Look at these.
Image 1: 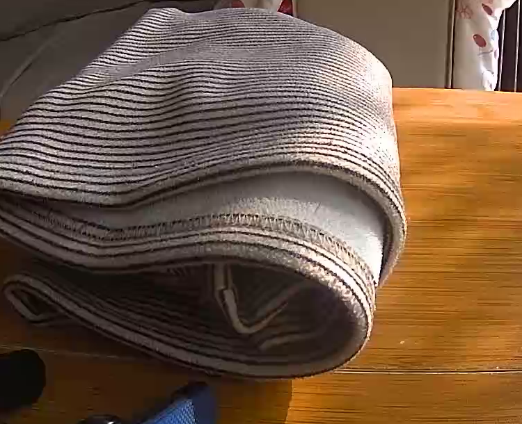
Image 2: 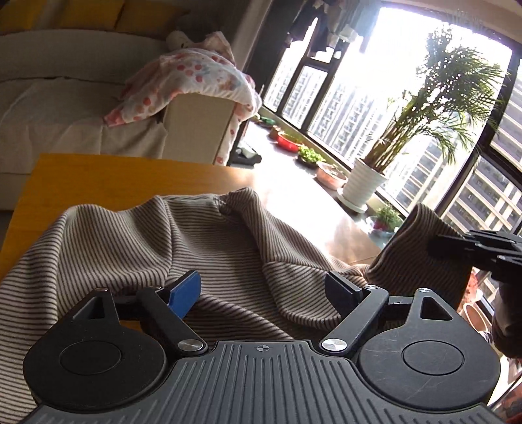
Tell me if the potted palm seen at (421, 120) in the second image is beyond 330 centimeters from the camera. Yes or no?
no

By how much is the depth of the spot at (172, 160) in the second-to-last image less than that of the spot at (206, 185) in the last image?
20.4 centimeters

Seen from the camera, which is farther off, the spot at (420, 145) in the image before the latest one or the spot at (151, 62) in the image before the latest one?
the spot at (420, 145) in the image before the latest one

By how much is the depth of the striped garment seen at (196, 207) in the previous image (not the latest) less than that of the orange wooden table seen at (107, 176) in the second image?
13.3 centimeters

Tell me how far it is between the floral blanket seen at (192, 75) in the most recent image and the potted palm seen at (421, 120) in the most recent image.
~182.6 centimeters

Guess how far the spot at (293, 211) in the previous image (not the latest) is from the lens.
~14.5 centimeters

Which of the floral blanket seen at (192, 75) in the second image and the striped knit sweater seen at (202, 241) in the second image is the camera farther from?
the floral blanket

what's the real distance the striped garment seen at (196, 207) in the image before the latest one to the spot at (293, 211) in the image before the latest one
~3.2 centimeters

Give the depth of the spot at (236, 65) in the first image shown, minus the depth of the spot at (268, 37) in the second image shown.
-84.9 centimeters

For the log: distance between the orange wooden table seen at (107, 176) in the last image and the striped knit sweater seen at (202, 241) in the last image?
~17.8 centimeters

